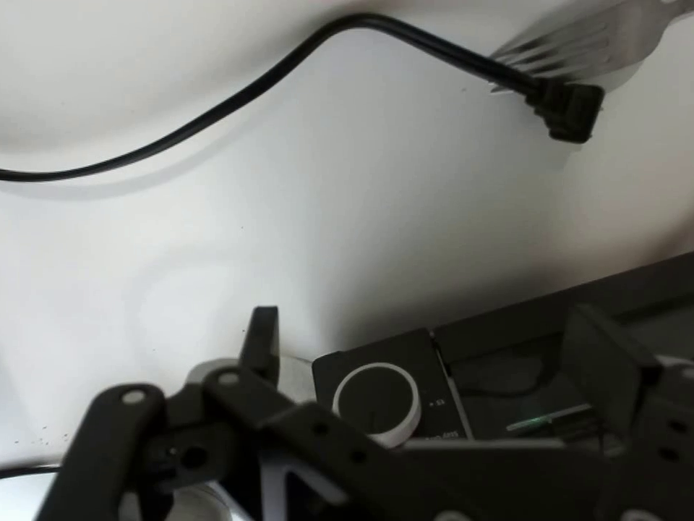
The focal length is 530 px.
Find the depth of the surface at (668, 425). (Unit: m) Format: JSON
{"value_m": 0.094}

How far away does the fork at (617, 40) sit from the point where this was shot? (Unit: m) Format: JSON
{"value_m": 0.237}

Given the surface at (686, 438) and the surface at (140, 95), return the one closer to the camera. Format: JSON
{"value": "surface at (686, 438)"}

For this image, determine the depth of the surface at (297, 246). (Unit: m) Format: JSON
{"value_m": 0.284}

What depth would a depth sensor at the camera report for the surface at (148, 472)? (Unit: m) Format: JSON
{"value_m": 0.095}

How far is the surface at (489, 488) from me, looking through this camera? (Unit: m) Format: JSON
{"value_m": 0.087}

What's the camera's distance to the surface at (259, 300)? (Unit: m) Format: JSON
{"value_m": 0.303}

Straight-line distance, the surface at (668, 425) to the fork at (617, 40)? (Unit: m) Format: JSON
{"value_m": 0.199}

